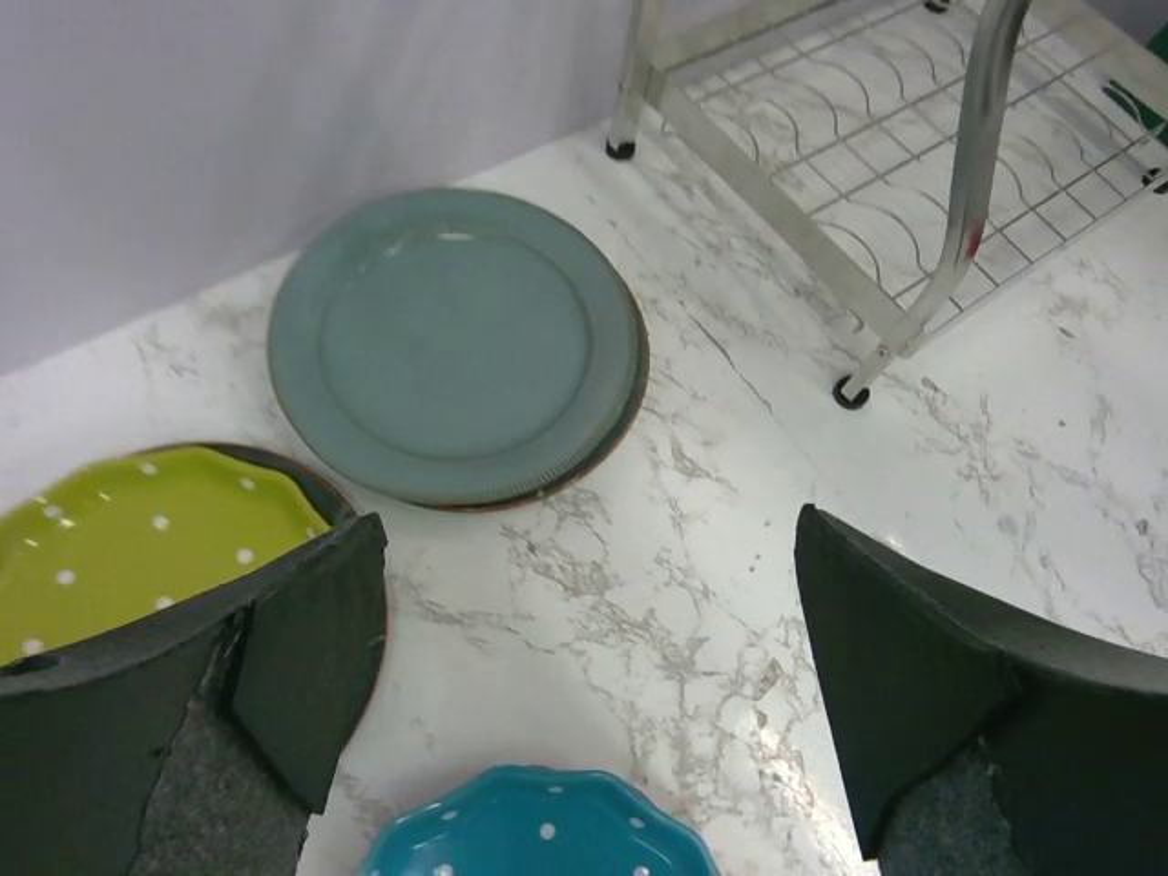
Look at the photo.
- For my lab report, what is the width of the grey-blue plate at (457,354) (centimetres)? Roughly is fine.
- ~22 cm
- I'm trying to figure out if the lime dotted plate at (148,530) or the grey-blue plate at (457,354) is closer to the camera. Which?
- the lime dotted plate
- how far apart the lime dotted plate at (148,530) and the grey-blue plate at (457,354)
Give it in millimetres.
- ~194 mm
